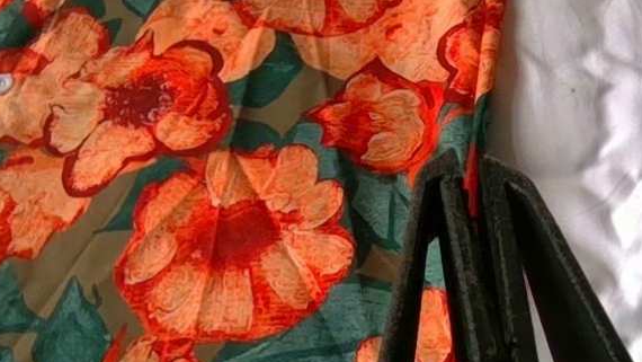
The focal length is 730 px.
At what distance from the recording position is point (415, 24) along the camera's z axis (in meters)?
0.39

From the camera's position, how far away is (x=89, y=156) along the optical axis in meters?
0.38

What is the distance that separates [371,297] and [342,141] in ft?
0.27

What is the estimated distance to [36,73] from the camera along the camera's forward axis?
1.357 ft

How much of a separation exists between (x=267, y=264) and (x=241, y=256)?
13 millimetres

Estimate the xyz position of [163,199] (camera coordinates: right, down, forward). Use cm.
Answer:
(-7.1, 0.8, 35.0)

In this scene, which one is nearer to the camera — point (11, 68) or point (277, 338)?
point (277, 338)

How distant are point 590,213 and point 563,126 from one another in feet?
0.16

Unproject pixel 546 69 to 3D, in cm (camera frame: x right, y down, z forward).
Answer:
(11.5, -5.7, 35.7)

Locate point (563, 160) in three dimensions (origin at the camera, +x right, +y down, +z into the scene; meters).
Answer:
(0.115, -0.010, 0.332)

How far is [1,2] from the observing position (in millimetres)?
453

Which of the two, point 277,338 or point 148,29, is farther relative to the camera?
point 148,29

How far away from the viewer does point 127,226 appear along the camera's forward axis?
0.35 meters

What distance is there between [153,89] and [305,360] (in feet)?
0.57

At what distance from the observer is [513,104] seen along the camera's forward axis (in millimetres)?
349

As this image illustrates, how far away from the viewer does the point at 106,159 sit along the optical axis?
0.37m

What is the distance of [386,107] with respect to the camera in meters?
0.36

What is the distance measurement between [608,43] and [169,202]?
232 mm

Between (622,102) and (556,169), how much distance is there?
5.0 cm

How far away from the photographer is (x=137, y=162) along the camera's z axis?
0.37 metres
